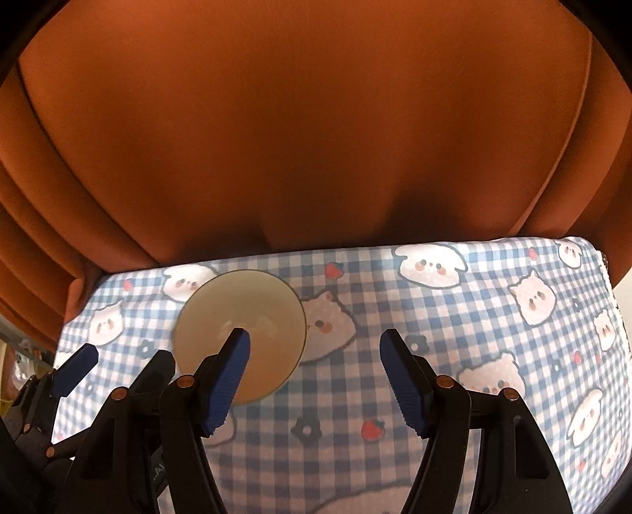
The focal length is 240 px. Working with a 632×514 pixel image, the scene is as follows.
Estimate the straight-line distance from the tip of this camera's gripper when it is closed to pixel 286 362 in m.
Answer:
0.067

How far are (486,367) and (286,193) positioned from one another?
30.0cm

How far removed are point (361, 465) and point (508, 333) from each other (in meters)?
0.236

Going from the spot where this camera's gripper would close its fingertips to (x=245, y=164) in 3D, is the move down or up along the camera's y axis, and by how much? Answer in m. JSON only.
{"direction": "up", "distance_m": 0.138}

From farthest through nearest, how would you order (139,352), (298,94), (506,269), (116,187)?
(506,269) → (139,352) → (116,187) → (298,94)

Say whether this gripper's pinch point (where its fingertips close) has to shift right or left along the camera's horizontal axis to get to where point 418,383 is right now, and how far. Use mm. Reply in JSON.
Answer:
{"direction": "right", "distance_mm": 32}

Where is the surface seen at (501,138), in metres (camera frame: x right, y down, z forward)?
(0.193, -0.137, 0.167)

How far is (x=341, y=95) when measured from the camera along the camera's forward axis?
155mm

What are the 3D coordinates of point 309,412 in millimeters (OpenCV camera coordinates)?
(-4, 140, 212)

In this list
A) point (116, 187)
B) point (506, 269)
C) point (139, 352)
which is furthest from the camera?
point (506, 269)

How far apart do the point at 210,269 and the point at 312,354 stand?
7.44 inches

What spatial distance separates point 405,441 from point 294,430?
0.110 m

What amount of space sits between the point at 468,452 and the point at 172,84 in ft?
1.434

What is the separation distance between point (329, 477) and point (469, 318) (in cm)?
23.7

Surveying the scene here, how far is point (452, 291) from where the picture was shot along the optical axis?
27.5 centimetres

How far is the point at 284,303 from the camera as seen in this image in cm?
21.6

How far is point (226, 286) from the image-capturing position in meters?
0.230

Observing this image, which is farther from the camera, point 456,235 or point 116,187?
point 456,235

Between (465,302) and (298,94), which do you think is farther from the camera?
(465,302)

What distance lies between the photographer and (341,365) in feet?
0.784

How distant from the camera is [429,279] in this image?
289 mm

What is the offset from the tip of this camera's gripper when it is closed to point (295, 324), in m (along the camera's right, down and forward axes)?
(-0.017, 0.008, 0.072)

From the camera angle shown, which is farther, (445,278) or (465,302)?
(445,278)

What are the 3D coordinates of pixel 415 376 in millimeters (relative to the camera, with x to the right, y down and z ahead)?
(34, 35, 71)

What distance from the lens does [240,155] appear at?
0.201m

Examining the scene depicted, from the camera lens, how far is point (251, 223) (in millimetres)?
285

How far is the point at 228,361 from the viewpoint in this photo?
0.086m
